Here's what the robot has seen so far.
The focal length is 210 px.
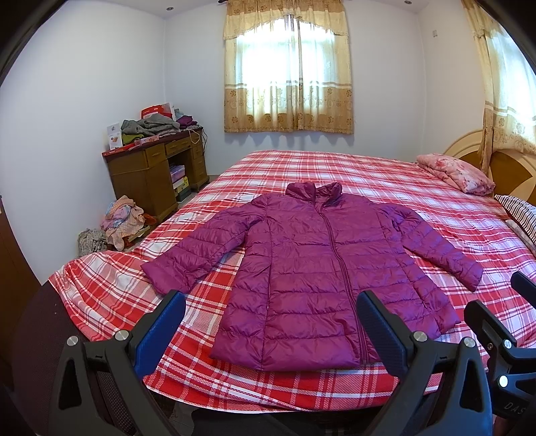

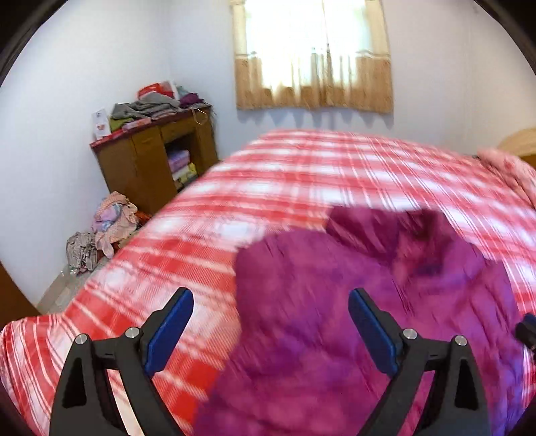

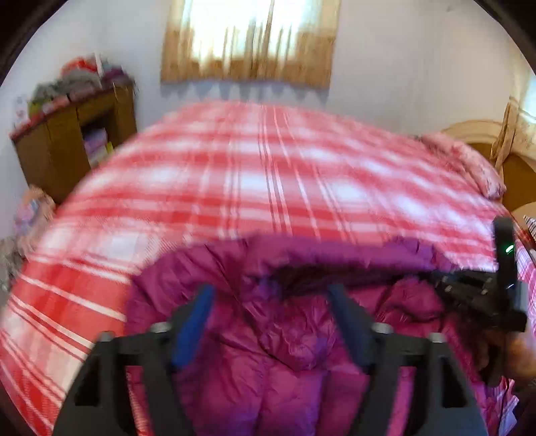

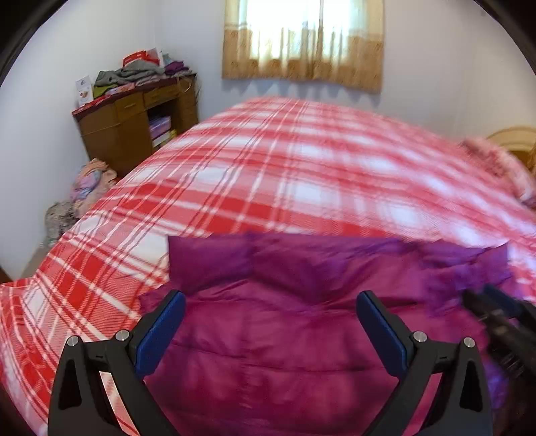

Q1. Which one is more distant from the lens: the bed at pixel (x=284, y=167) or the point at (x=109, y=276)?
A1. bed at pixel (x=284, y=167)

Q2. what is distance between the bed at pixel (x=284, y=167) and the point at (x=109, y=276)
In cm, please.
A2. 30.9

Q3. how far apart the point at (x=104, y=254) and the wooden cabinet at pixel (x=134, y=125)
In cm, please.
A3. 137.4

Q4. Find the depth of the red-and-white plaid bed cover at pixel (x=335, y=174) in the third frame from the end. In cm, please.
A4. 51.0

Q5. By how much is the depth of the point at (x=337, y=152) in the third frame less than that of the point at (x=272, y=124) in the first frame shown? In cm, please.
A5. 157.9

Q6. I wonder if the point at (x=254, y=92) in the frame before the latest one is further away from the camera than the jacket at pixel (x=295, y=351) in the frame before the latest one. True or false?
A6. true

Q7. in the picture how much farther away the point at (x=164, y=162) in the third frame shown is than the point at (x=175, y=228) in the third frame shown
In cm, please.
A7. 12.0

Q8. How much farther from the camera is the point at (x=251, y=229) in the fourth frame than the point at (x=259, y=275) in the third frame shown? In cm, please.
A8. 7.7

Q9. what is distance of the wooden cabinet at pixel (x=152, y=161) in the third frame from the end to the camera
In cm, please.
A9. 124.4

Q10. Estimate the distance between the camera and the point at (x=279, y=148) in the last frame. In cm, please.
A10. 40.7

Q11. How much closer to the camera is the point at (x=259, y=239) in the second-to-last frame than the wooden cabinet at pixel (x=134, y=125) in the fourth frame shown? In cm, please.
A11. 87.9

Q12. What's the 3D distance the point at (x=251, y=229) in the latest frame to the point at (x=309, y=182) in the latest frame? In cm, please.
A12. 13.6

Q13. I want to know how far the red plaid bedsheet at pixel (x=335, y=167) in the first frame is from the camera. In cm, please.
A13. 105.8

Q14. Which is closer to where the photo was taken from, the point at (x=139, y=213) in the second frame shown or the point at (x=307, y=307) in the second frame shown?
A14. point at (x=307, y=307) in the second frame shown

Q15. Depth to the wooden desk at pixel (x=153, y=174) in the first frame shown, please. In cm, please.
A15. 152.3

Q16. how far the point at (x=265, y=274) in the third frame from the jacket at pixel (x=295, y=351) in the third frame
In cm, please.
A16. 6.4

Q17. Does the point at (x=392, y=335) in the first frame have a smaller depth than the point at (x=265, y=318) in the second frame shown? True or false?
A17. true

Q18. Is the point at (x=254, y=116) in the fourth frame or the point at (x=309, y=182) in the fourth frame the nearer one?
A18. point at (x=309, y=182) in the fourth frame

